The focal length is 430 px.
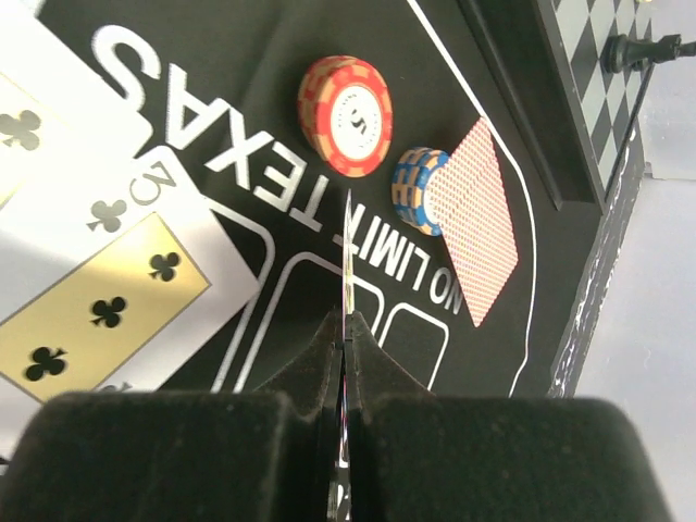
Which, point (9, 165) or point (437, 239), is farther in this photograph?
point (437, 239)

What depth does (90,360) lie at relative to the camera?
0.126m

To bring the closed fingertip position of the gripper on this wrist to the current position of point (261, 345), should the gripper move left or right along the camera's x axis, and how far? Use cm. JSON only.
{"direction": "left", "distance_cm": 3.3}

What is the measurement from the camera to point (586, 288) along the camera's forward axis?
50.5cm

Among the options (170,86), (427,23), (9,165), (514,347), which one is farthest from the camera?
(514,347)

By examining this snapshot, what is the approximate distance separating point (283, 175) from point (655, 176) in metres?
0.679

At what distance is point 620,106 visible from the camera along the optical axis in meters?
0.329

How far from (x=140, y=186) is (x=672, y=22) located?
1.664ft

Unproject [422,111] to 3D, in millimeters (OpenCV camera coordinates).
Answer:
(37, -78, 215)

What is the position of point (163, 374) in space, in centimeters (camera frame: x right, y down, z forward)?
(-6.3, 3.7, 14.4)

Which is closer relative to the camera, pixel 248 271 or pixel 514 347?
pixel 248 271

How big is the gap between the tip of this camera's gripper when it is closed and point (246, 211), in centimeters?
5.3

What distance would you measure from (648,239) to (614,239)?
0.088 m

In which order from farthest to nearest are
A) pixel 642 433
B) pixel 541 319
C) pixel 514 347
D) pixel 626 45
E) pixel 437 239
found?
1. pixel 642 433
2. pixel 541 319
3. pixel 514 347
4. pixel 626 45
5. pixel 437 239

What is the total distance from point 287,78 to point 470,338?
22.2 centimetres

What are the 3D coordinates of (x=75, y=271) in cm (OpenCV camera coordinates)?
(-7.7, 0.2, 11.9)

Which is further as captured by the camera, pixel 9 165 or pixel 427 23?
pixel 427 23

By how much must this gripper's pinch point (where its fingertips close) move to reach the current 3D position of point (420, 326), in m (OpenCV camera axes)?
(0.044, 0.017, 0.105)

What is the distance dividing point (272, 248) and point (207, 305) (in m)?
0.033

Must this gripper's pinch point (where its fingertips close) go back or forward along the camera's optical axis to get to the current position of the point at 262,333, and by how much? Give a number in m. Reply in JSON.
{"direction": "forward", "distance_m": 0.022}

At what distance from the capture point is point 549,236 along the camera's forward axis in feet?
1.248

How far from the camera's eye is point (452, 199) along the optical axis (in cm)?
22.0

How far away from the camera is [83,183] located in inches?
4.56

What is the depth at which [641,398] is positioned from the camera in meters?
0.545

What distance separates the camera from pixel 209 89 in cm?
13.5

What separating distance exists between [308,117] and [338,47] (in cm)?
4.1

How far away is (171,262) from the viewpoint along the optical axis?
138mm
